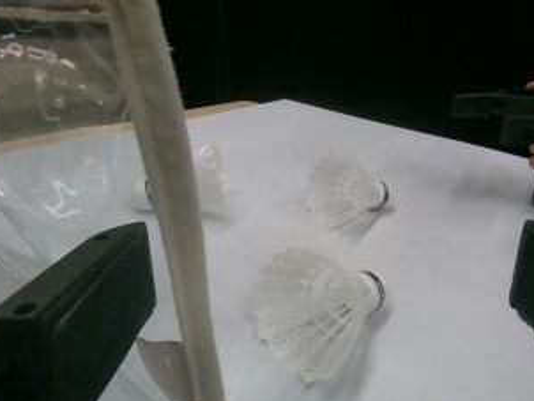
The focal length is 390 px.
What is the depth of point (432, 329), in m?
0.231
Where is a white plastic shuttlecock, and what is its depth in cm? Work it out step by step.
Pixel: (343, 191)
Edge pixels: (313, 166), (364, 211)
Size in pixels = √((364 − 313)² + (211 − 166)²) = 68 px
Physical size ≈ 6.2 cm
Distance from the camera = focal length × physical size / size in pixels = 390 × 6.2 / 68 = 35.6 cm
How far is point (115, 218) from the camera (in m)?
0.305
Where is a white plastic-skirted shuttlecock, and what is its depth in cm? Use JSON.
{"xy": [214, 198], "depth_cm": 30.0}
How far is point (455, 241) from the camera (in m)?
0.331
